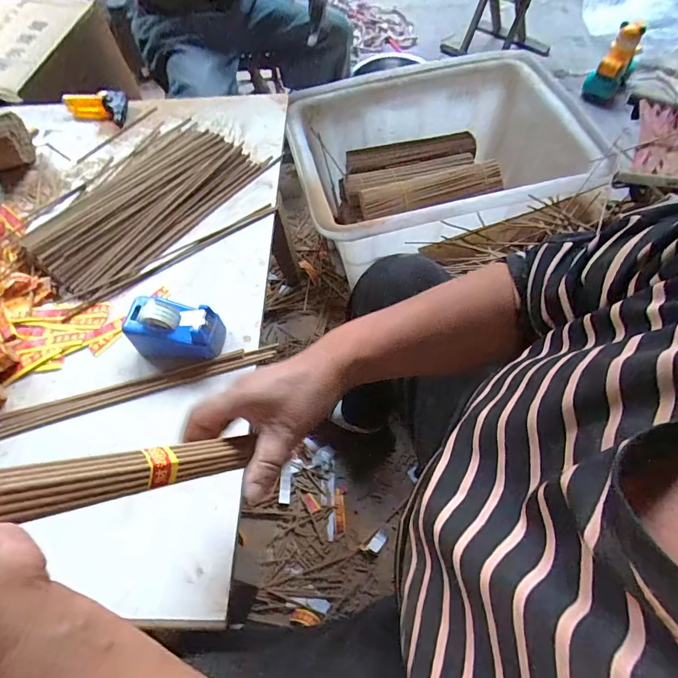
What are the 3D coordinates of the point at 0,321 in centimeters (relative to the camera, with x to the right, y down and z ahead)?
(-42.5, -2.2, 53.8)

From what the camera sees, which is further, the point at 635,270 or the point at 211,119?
the point at 211,119

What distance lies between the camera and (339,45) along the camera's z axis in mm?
1007

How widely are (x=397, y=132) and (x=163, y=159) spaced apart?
0.568 metres

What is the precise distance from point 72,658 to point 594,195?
0.936 meters

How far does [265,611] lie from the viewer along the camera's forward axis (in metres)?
0.734

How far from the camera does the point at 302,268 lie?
1058mm

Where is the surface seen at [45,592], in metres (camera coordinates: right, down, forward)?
(-0.109, 0.094, 0.157)

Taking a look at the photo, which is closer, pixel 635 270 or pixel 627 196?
pixel 635 270

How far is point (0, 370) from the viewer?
19.28 inches

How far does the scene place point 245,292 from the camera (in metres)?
0.538

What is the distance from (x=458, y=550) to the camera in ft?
0.744

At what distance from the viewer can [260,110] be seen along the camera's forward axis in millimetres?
712

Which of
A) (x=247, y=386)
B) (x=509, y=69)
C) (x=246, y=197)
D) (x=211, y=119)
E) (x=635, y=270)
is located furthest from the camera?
(x=509, y=69)

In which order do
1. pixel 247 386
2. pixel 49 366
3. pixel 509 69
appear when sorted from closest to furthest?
pixel 247 386 → pixel 49 366 → pixel 509 69

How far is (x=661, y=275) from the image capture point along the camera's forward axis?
0.228 meters

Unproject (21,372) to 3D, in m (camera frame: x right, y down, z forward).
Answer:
(-0.374, 0.040, 0.502)

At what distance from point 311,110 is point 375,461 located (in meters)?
0.759

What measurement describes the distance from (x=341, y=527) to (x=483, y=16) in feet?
5.170

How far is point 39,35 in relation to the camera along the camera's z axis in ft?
2.929

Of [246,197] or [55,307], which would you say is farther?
[246,197]

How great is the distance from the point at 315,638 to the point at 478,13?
169.0 centimetres

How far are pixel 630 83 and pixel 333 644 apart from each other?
172.8 centimetres
